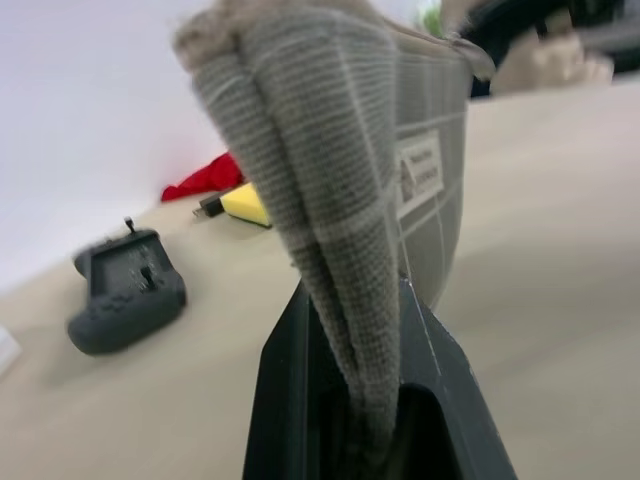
Could you tell me how far apart point column 435, row 362 and the bunched fabric seen at column 330, row 151 really are? [centimetres] Digits only. Answer: 3.6
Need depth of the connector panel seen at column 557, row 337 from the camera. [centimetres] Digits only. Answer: not visible
